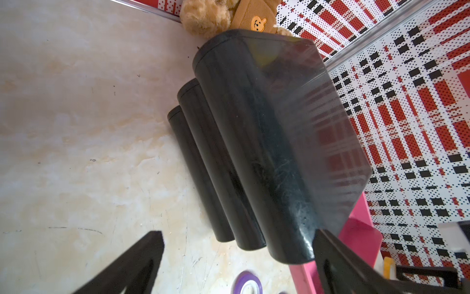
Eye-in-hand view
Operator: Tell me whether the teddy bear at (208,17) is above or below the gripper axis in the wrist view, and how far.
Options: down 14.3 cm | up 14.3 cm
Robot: up 14.3 cm
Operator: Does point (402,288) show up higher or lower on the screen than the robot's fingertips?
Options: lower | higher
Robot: lower
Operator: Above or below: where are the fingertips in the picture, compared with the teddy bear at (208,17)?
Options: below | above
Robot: below
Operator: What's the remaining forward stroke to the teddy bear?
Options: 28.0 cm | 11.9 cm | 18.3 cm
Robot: 28.0 cm
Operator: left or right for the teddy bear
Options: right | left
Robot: left
